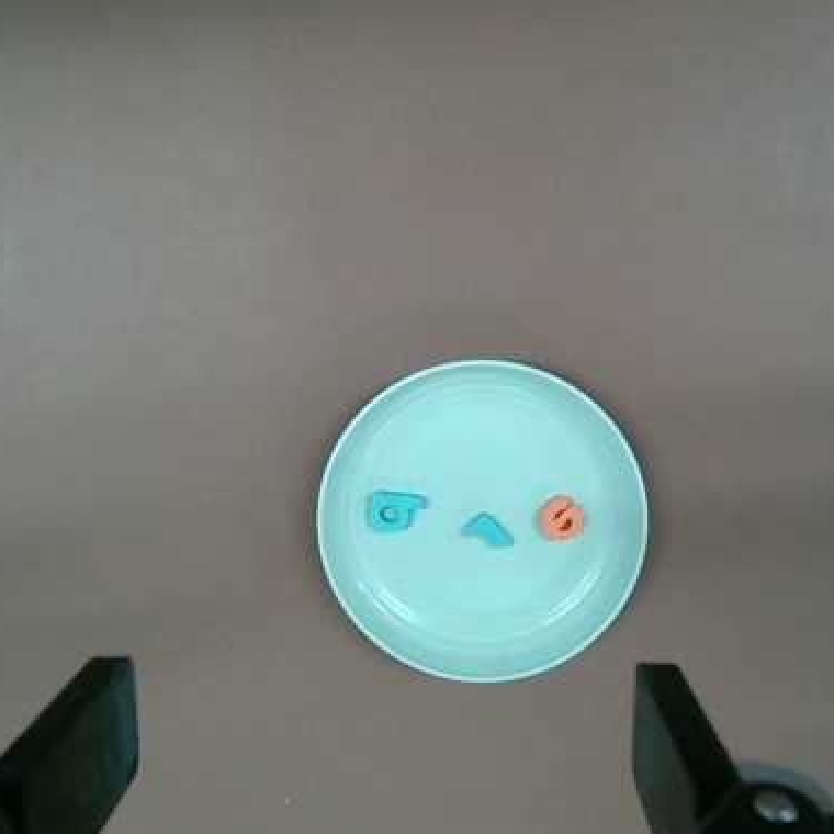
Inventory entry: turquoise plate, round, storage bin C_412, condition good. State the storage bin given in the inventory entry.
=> C_412
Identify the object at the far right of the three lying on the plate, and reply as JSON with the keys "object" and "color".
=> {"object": "small curved letter- or number-shaped piece", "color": "orange"}
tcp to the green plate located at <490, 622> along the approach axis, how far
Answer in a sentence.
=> The axial distance from the jaws to the green plate located at <490, 622> is 36.0cm.
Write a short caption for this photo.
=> Three small toy characters on a plate
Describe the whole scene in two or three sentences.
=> A round, pale turquoise plate sits on a plain brownish-grey surface, holding two blue pieces and one orange piece shaped like letters or numbers. Dark gripper fingers show at the bottom left and bottom right corners.
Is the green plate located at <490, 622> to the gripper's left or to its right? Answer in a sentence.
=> Relative to my fingers, the green plate located at <490, 622> is on my right.
